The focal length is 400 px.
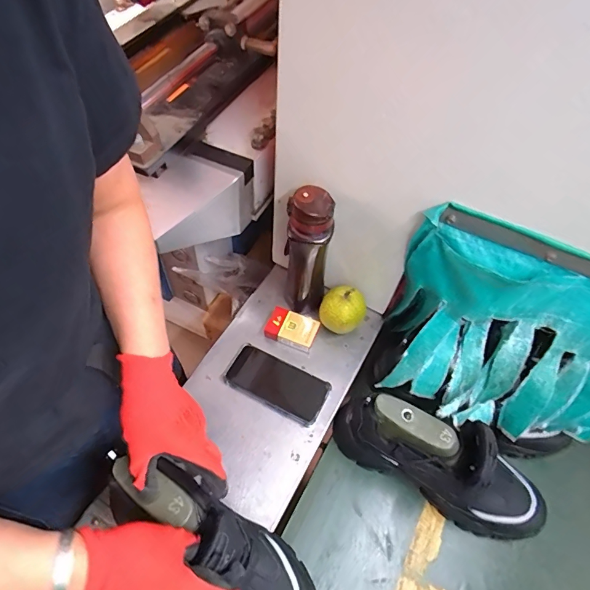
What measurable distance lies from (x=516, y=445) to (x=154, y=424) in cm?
55.4

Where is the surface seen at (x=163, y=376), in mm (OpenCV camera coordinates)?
(-138, 86, 409)

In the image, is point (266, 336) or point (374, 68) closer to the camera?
point (374, 68)

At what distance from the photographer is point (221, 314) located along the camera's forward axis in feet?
3.725

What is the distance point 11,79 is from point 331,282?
1.959ft

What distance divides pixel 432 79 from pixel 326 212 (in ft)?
0.797

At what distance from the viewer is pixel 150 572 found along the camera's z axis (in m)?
0.329

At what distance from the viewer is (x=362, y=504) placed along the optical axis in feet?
2.028

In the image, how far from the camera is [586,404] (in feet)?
1.950

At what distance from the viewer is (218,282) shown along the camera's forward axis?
1041 mm

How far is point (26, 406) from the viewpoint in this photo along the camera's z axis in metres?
0.293

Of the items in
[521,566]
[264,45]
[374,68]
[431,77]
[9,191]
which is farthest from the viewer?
[264,45]

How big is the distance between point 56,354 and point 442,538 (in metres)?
0.597

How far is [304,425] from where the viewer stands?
0.628 m

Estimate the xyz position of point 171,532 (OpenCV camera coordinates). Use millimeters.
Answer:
(-120, 231, 373)

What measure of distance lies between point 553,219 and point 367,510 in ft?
1.575

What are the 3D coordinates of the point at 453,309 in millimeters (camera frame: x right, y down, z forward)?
(221, 22, 583)

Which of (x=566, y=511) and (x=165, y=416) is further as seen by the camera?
(x=566, y=511)

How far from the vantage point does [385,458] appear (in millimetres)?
581

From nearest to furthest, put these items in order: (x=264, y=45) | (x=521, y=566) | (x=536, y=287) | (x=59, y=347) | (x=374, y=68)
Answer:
1. (x=59, y=347)
2. (x=374, y=68)
3. (x=536, y=287)
4. (x=521, y=566)
5. (x=264, y=45)

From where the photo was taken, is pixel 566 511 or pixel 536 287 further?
pixel 566 511

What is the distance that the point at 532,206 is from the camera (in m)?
0.546

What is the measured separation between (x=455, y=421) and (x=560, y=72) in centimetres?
42.4
